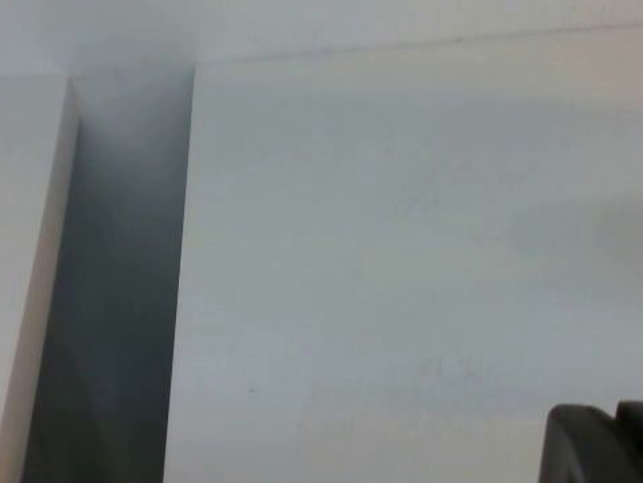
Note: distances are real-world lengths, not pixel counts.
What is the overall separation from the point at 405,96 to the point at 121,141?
23.3 centimetres

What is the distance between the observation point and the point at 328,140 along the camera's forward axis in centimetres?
50.4

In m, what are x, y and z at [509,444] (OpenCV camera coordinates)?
(0.072, 0.079, 0.318)

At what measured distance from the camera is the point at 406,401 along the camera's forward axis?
1.103 ft

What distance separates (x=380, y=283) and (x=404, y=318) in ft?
0.088

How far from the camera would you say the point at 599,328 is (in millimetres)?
366

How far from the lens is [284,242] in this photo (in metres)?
0.426

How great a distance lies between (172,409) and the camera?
1.108 ft

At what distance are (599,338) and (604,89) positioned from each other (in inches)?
9.01

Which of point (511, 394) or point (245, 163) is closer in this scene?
point (511, 394)

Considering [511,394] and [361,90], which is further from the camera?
[361,90]

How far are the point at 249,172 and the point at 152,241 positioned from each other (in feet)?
0.796

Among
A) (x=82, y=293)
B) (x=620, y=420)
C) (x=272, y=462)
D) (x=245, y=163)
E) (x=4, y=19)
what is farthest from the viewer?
(x=82, y=293)

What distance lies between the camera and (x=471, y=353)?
35.7cm

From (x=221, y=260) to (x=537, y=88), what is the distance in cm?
25.3

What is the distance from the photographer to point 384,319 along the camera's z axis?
377 millimetres

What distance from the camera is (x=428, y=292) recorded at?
0.389m

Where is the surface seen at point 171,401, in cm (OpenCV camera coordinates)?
(-6.4, 6.8, 34.1)

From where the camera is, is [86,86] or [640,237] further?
[86,86]

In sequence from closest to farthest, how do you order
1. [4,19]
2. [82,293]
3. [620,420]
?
[620,420] → [4,19] → [82,293]

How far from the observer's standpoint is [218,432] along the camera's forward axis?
0.327 metres

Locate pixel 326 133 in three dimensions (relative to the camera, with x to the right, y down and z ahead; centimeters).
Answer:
(0.3, -6.8, 51.2)

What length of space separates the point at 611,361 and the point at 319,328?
12.6 cm
